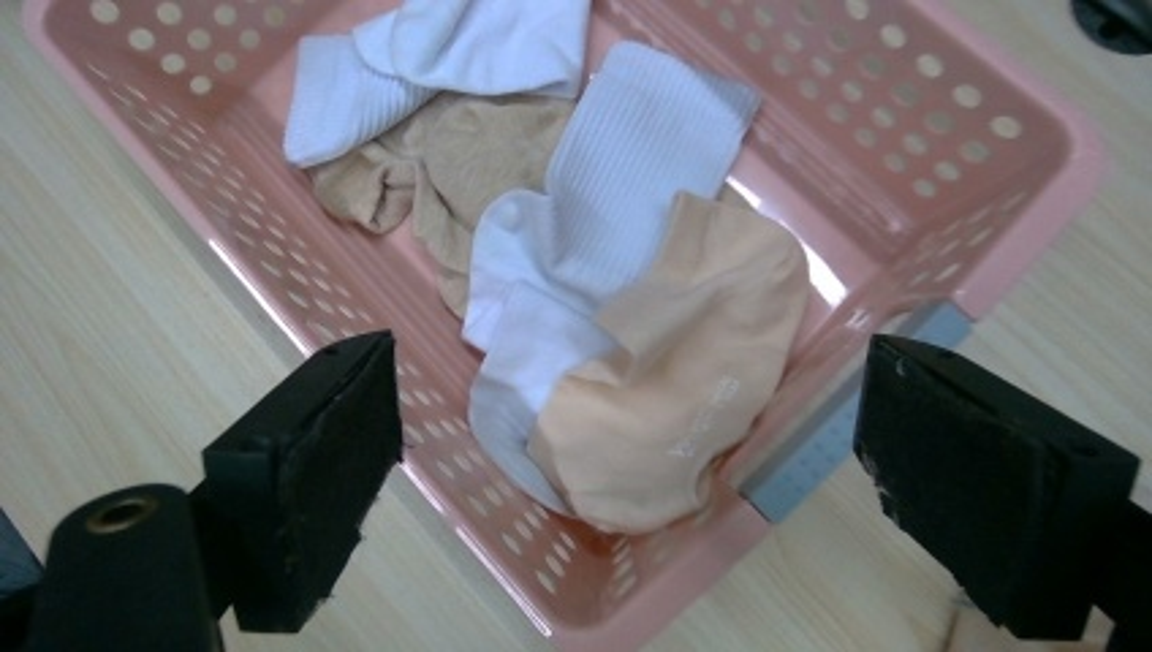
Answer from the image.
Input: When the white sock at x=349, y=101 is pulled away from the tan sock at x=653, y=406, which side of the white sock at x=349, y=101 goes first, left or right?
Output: Left.
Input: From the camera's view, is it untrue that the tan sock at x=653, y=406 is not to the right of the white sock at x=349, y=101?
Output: Yes.
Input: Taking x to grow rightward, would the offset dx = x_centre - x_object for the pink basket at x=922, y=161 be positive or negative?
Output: Negative.
